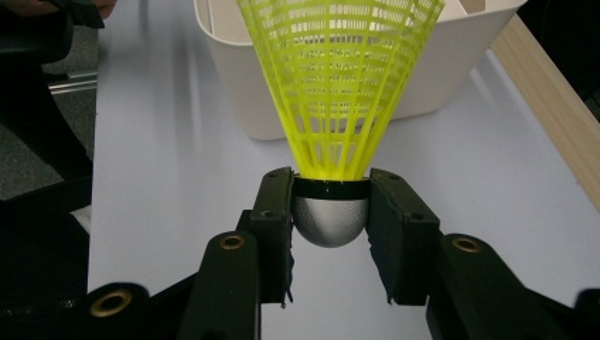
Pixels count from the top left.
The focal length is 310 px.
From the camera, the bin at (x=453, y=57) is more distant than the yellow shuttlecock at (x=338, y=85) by 194mm.
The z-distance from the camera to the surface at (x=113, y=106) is 360mm.
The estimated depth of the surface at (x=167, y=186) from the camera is 321mm.
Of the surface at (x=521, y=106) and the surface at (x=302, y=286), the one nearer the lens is the surface at (x=302, y=286).
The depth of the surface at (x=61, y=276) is 312mm.
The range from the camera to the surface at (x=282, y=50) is 71mm.
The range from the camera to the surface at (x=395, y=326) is 265mm.
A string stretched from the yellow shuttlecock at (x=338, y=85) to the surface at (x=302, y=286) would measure 243mm.
